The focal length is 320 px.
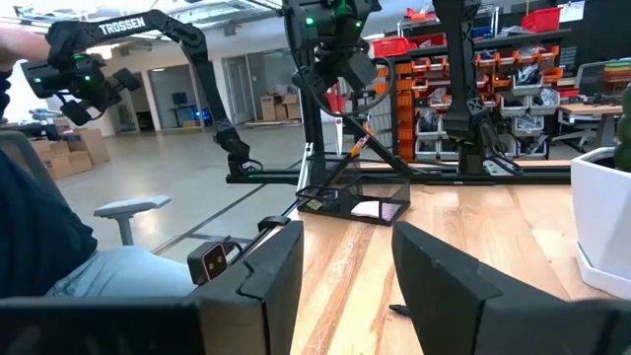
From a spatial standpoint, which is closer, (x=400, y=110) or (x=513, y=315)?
(x=513, y=315)

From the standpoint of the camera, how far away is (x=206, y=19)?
4706 mm

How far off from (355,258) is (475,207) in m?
0.27

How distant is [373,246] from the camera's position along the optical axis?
494mm

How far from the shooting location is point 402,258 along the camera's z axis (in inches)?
3.69

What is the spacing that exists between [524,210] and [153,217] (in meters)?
3.13

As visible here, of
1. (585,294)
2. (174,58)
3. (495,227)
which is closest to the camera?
(585,294)

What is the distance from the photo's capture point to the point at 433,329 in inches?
2.99

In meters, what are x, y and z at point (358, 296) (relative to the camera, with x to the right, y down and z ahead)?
(0.051, 0.143, 0.386)

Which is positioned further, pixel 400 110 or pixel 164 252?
pixel 400 110

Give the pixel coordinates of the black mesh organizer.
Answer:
[352, 195]

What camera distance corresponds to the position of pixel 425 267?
7.8 cm

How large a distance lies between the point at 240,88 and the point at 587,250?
16.969 feet

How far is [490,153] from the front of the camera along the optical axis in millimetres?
706

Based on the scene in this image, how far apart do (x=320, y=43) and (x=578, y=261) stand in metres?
0.46

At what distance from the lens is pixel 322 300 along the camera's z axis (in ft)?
1.26

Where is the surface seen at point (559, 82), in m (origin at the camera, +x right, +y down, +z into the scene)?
(1.513, -0.601, 1.968)

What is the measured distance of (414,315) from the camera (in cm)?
8.7
